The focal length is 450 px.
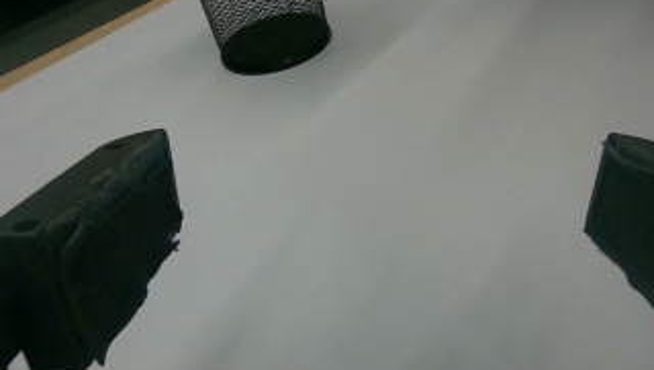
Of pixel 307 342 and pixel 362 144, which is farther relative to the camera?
pixel 362 144

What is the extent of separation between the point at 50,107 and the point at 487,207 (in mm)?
316

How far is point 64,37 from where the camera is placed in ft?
5.247

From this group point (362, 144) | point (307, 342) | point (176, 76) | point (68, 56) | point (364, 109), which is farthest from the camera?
point (68, 56)

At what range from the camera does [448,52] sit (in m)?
0.279

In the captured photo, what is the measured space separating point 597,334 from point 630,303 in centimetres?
1.7

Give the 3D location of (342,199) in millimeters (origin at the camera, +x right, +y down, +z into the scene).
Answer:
(7, 6, 202)

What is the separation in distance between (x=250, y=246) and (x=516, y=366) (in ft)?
0.365

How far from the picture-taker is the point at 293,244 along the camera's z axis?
7.42 inches

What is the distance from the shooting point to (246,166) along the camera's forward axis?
233 mm

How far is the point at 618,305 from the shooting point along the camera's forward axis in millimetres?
140

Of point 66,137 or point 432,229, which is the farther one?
point 66,137

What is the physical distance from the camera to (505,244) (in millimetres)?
166

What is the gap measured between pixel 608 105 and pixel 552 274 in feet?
0.366

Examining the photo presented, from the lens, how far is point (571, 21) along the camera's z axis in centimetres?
27.9

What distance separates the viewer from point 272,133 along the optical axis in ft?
0.818

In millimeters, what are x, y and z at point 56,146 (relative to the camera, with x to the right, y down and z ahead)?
(-170, -25, 287)

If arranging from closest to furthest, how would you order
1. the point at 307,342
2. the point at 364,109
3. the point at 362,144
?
the point at 307,342
the point at 362,144
the point at 364,109

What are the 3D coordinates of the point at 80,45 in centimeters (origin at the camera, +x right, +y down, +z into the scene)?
(-23.2, -13.1, 42.5)

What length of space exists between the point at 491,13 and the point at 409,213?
0.199 meters

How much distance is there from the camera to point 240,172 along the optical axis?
231 millimetres

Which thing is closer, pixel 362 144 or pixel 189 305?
pixel 189 305

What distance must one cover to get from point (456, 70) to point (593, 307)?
0.163 meters
